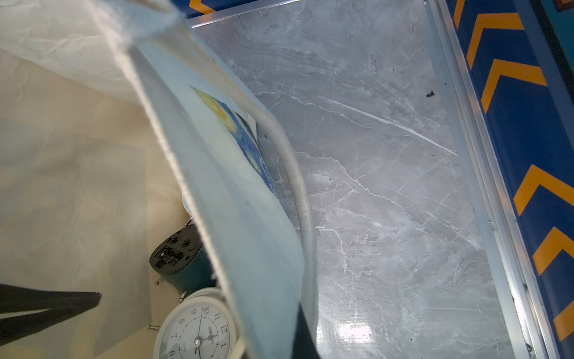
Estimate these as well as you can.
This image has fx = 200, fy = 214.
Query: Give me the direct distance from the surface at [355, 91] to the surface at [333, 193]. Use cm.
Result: 17.3 centimetres
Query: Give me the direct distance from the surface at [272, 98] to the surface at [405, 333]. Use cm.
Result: 40.4 centimetres
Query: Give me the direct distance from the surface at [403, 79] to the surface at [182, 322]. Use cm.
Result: 45.7 centimetres
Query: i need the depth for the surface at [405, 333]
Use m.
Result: 0.286 metres
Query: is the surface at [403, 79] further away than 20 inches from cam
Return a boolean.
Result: false
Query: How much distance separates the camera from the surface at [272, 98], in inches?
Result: 14.7 inches
